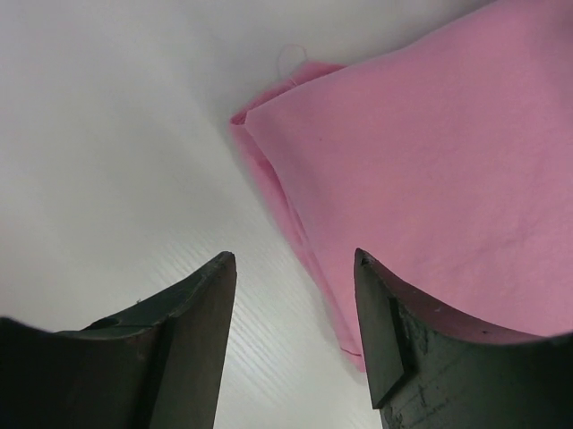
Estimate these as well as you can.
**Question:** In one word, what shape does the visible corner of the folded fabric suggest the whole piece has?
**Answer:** Rectangular

**Question:** Camera-to-surface at (354,124) range in cm?
**Answer:** Around 20.8 centimetres

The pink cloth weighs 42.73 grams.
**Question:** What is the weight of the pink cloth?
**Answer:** 42.73 grams

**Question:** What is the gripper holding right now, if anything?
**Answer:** Nothing, it's open

**Question:** From this vantage point, how far off is the surface at (197,168) in cm?
**Answer:** Around 21.5 centimetres

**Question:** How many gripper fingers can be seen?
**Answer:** There are two gripper fingers.

